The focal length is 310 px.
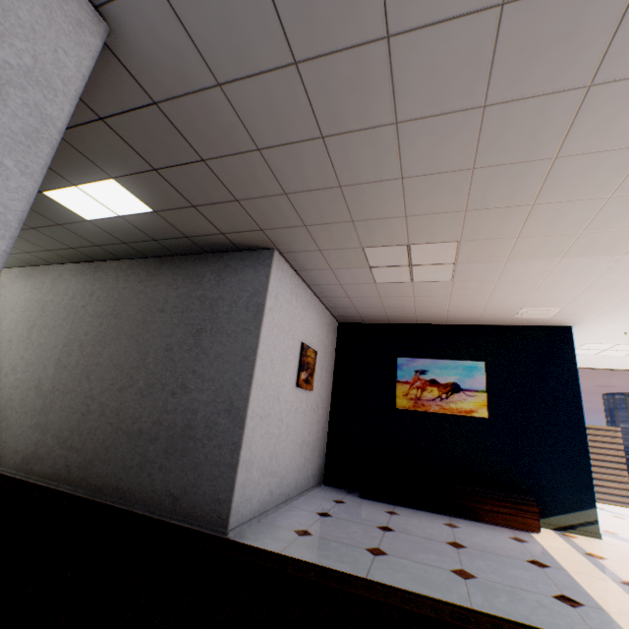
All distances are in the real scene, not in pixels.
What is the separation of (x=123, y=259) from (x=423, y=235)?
13.6ft

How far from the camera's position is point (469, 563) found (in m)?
2.96

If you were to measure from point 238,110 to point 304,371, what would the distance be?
336cm

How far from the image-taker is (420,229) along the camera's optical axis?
308 centimetres

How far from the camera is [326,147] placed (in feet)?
7.43

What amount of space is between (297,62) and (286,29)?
158 millimetres

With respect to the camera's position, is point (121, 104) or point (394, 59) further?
point (121, 104)

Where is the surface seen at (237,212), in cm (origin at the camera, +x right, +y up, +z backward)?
(-77, 102, -316)

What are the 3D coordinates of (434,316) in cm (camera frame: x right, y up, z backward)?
(210, -4, -547)

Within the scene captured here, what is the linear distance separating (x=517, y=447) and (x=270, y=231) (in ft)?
16.0

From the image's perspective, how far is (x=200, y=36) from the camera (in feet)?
5.46

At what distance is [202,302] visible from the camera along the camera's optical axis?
3.88 m

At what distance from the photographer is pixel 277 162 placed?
2.45 metres

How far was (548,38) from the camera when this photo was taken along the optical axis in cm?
150

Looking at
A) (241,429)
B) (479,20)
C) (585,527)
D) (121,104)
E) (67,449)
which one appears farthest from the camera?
(585,527)

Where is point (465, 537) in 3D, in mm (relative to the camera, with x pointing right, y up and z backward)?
(1772, -2614, -3693)

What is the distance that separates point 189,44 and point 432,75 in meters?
1.34

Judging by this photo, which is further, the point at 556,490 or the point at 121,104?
the point at 556,490

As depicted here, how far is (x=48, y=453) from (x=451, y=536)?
4.97 m

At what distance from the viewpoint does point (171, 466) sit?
10.8 feet

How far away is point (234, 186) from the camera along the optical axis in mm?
2777

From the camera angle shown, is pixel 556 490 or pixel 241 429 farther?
pixel 556 490

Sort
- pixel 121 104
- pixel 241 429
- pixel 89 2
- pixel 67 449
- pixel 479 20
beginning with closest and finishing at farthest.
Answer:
pixel 479 20 → pixel 89 2 → pixel 121 104 → pixel 241 429 → pixel 67 449
